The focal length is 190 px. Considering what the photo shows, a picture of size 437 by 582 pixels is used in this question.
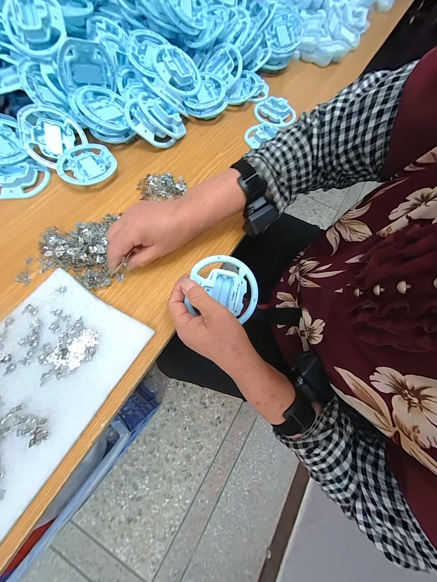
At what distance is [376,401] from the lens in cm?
19.4

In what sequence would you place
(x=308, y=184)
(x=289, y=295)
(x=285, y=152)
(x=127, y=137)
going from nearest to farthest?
(x=285, y=152) < (x=308, y=184) < (x=289, y=295) < (x=127, y=137)

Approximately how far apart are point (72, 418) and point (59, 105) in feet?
1.868

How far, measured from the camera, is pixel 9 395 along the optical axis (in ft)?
0.794

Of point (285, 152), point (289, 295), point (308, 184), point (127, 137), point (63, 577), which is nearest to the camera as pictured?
point (285, 152)

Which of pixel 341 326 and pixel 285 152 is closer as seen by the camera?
pixel 341 326

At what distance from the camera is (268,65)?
53.7 cm

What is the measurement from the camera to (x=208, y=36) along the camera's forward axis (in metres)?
0.439

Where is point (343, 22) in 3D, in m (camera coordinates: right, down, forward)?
(0.412, -0.884, 0.632)

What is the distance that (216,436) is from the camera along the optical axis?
2.986 feet

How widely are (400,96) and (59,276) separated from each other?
471 millimetres

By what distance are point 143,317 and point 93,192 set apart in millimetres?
283

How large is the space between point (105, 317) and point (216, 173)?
360 mm

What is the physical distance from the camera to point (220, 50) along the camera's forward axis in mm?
452

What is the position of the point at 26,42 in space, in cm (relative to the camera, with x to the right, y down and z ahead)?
(-34.3, -44.4, 34.4)

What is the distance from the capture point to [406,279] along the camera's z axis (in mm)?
175

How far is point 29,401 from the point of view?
241 mm

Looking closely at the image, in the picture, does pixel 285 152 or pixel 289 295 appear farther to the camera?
pixel 289 295

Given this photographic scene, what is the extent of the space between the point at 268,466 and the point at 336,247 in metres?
1.063

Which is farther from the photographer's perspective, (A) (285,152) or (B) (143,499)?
(B) (143,499)

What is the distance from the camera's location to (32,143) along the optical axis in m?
0.359

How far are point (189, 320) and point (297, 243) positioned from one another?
474 millimetres

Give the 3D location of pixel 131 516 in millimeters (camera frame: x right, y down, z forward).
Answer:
(-373, 966, 823)
